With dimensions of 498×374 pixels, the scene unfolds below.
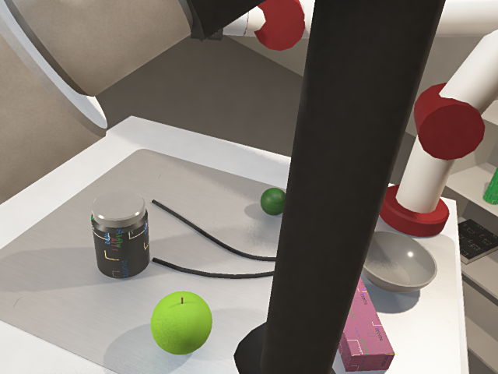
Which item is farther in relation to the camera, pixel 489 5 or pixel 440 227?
pixel 440 227

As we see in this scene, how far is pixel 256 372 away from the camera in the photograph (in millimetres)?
351

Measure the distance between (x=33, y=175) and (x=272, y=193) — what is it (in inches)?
22.35

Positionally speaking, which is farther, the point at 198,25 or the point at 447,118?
the point at 447,118

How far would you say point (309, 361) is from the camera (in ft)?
0.995

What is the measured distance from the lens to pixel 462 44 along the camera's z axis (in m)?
2.704

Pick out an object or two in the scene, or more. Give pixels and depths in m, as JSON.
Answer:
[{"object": "ball", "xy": [273, 201], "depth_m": 0.702}]

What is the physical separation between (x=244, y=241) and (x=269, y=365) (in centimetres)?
34.6

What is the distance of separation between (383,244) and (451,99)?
9.35 inches

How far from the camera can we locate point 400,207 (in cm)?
72.8

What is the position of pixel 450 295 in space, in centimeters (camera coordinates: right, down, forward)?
(29.2, 15.7, 61.3)

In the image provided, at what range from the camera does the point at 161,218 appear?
0.697 meters

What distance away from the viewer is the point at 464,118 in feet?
1.994

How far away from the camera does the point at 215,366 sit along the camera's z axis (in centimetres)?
48.3

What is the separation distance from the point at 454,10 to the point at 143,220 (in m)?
0.507

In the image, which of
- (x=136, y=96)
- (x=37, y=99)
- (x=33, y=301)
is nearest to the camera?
(x=37, y=99)

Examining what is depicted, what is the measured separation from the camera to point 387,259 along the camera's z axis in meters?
0.657

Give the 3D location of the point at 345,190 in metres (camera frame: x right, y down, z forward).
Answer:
(0.050, 0.002, 0.221)
